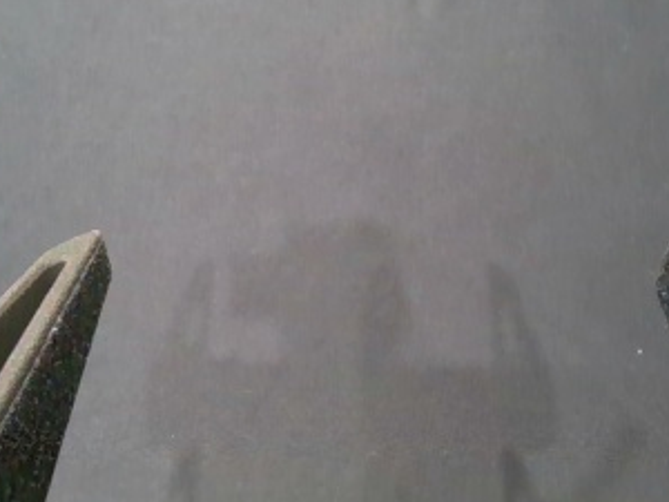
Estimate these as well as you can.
depth at the point at (39, 353) - 91 mm
real distance the point at (616, 402) to the point at (257, 391) - 119 mm
camera range to the point at (257, 391) - 239 mm
the point at (384, 309) to the point at (221, 161) straight line - 85 mm
